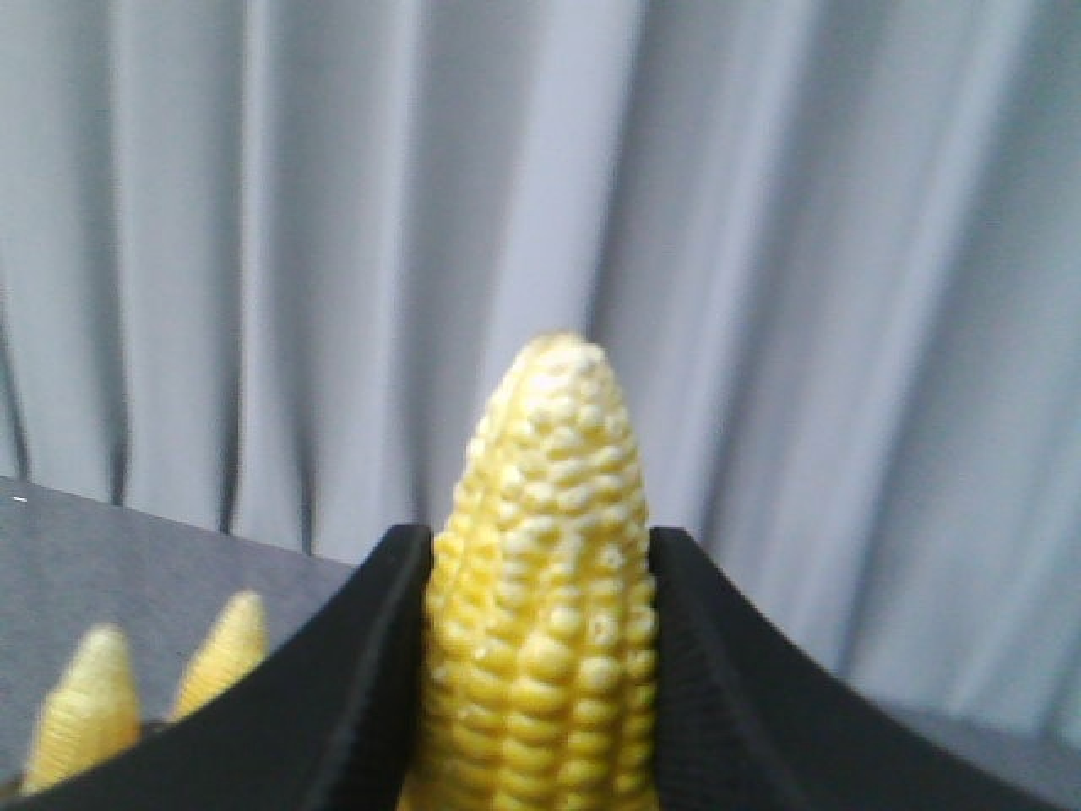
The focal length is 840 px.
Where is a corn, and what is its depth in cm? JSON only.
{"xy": [537, 683], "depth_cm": 8.2}
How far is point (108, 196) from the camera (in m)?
0.772
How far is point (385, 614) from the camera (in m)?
0.086
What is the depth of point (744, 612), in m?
0.088
